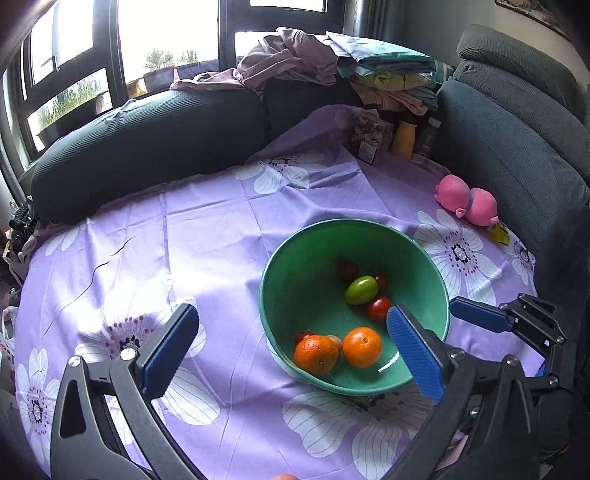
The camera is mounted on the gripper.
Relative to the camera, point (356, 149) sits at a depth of 55.6 cm.
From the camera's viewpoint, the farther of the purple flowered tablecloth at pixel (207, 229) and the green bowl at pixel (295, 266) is the purple flowered tablecloth.
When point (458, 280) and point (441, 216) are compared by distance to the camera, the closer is point (458, 280).
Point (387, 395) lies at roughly 19.2 cm from the camera.
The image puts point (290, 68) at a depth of 46.2 cm.
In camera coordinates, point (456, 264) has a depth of 34.5 cm.
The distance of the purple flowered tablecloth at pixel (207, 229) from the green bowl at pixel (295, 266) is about 18.3 cm.
